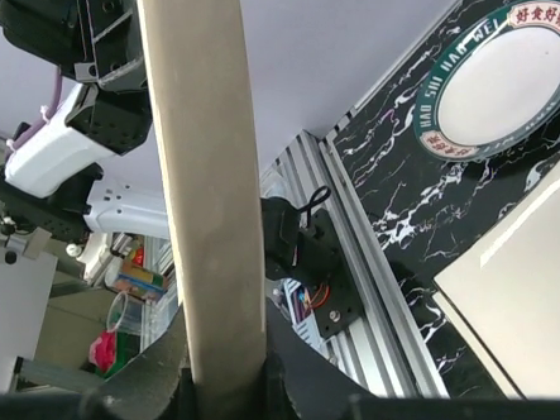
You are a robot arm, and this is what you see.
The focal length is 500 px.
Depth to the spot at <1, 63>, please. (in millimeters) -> The depth is 732 mm.
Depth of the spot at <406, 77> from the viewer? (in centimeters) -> 73.9 cm.
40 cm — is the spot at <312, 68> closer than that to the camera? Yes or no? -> no
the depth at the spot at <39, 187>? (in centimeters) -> Close to 53.8 cm.
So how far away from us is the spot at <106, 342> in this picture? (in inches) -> I'd say 99.9 in.
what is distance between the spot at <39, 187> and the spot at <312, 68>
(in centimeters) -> The distance is about 48.4 cm.
